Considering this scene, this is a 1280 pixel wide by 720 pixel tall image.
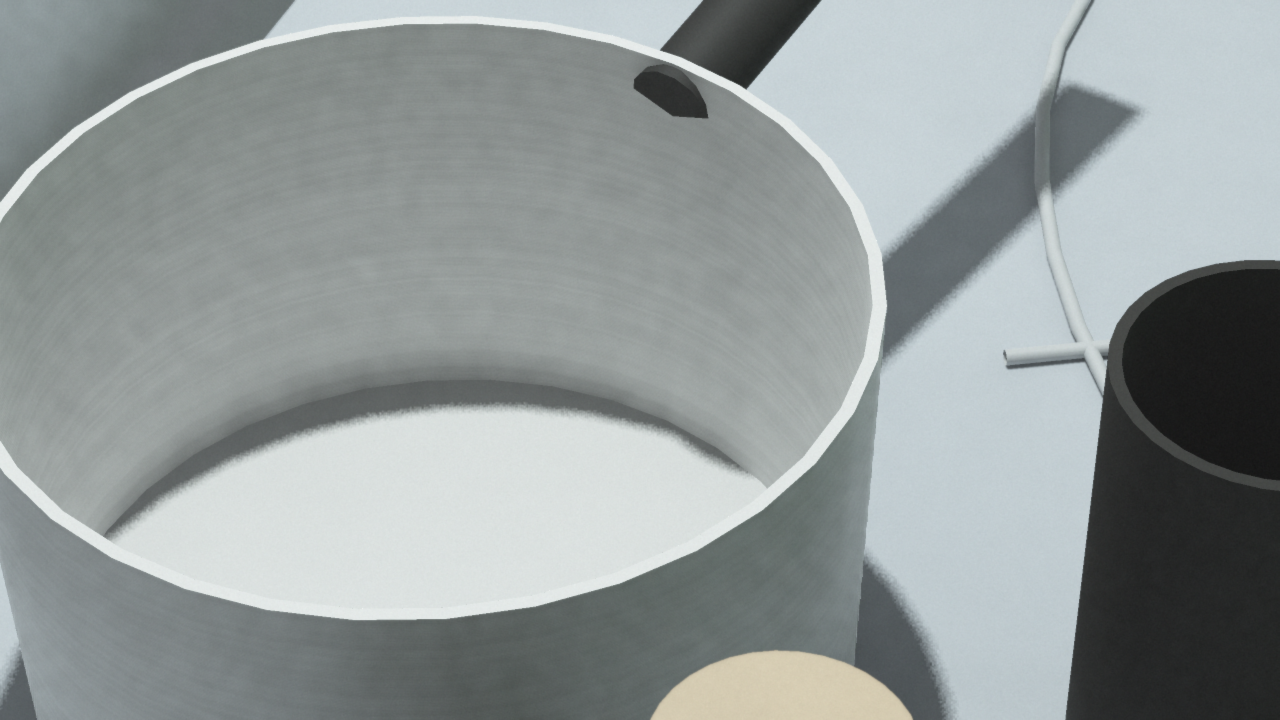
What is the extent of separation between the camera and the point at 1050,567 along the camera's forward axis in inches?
31.03

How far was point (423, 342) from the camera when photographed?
0.83 meters

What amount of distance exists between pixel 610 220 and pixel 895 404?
96mm

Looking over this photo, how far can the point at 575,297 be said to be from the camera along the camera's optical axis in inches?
31.95

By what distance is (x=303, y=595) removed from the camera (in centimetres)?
77.7

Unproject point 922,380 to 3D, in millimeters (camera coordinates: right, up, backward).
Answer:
(74, -5, -840)

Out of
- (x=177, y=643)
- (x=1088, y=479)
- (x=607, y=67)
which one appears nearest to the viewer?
(x=177, y=643)

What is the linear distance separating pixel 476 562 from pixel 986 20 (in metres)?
0.27

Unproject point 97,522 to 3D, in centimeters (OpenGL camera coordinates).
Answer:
(-13.3, -4.0, -78.8)

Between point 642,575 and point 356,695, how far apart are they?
0.06 meters

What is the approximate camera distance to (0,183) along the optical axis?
2.945ft

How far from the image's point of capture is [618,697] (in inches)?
25.45

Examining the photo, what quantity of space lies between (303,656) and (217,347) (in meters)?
0.19

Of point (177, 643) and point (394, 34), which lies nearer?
point (177, 643)

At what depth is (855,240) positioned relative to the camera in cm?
70.9

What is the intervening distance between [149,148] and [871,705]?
17.19 inches

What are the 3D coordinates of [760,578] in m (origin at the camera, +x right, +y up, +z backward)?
(0.024, -0.044, -0.653)

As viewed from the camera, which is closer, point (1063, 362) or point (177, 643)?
point (177, 643)

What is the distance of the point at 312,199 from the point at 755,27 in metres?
0.12

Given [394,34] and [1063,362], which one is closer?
[394,34]

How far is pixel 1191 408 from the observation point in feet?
2.37

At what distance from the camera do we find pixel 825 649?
70.2cm

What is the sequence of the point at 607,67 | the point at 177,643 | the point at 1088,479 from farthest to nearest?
the point at 1088,479 → the point at 607,67 → the point at 177,643
